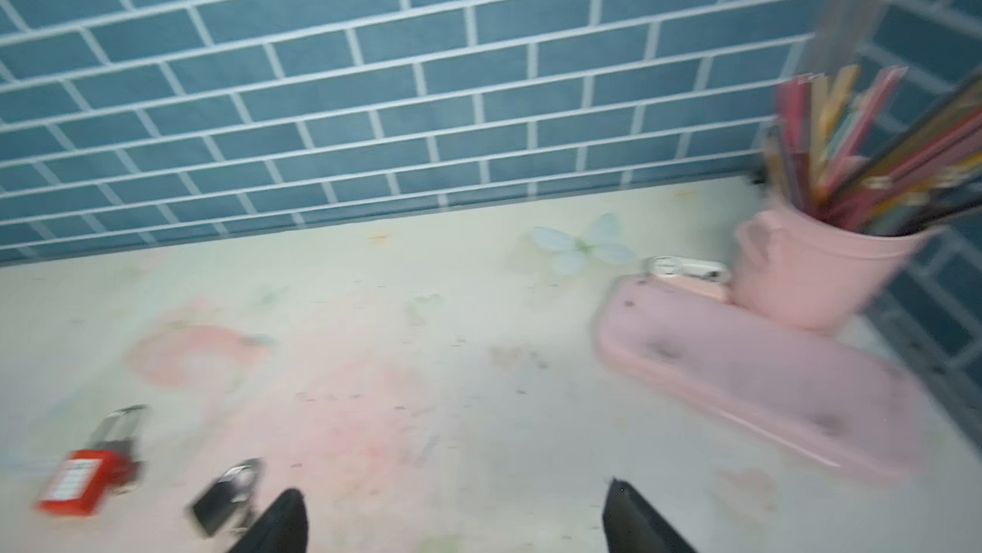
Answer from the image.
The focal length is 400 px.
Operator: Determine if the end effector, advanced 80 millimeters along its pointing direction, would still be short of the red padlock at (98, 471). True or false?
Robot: True.
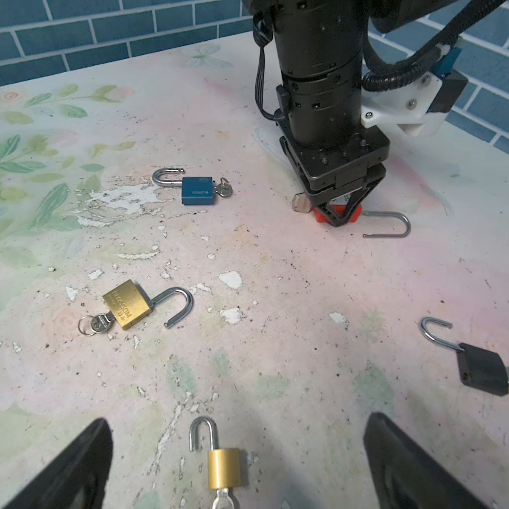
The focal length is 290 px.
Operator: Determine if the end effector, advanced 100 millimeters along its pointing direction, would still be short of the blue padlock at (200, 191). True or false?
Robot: True.
